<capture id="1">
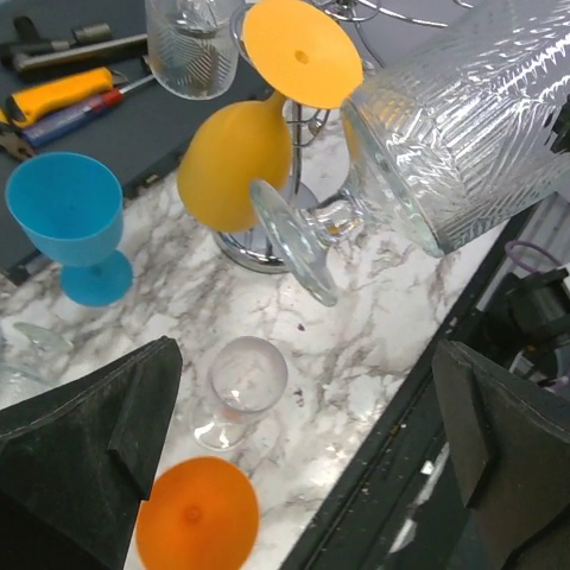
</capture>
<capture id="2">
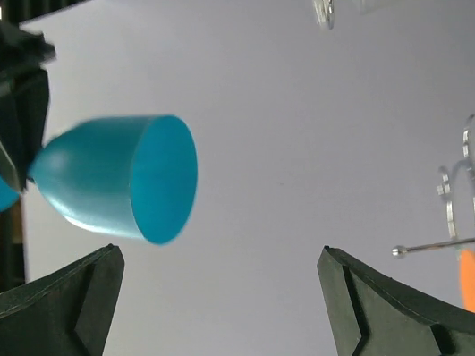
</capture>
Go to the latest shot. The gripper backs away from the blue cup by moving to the right.
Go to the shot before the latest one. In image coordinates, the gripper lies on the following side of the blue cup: right.
